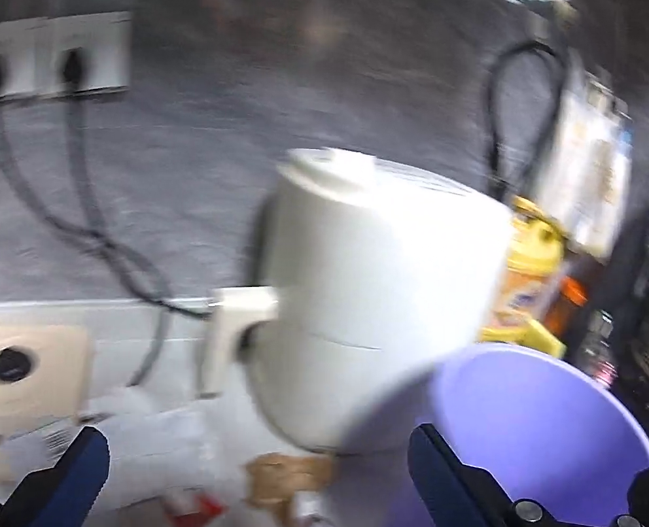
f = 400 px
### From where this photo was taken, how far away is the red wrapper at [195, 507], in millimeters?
235 mm

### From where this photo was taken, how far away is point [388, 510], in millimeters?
311 mm

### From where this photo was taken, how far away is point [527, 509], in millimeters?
67 mm

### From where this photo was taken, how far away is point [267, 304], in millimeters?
355 mm

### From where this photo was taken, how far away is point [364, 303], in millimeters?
294 mm

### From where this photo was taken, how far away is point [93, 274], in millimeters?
419 mm

